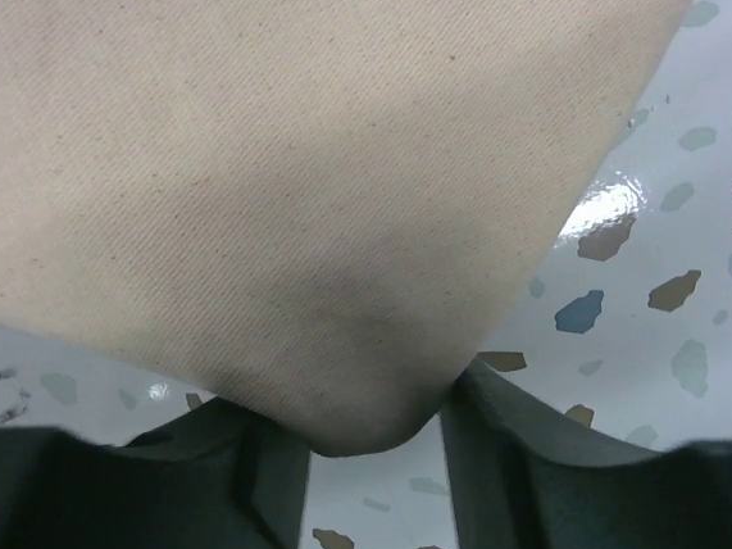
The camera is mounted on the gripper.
Do you need to move left to be aligned with the fabric seen at (273,189)? Format: JSON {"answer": true}
Please tell me the depth of the fabric seen at (273,189) as seen from the camera. [mm] Format: JSON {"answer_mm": 85}
